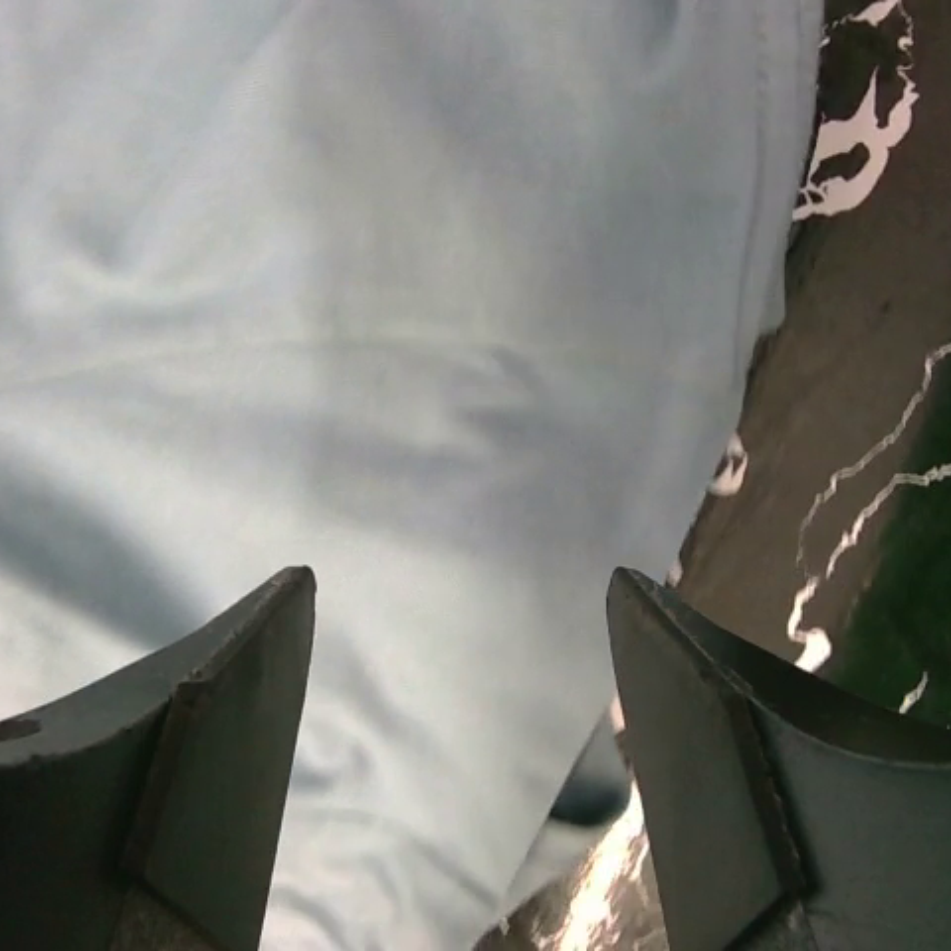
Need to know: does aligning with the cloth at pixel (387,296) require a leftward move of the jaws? Yes
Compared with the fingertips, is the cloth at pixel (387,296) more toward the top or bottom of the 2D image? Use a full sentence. The cloth at pixel (387,296) is closer to the top edge than the fingertips.
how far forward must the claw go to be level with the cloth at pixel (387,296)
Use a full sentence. The remaining forward travel before the fingers are even with the cloth at pixel (387,296) is 2.7 inches.
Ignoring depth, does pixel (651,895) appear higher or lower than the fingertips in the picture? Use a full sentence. In the picture, pixel (651,895) appears lower than the fingertips.
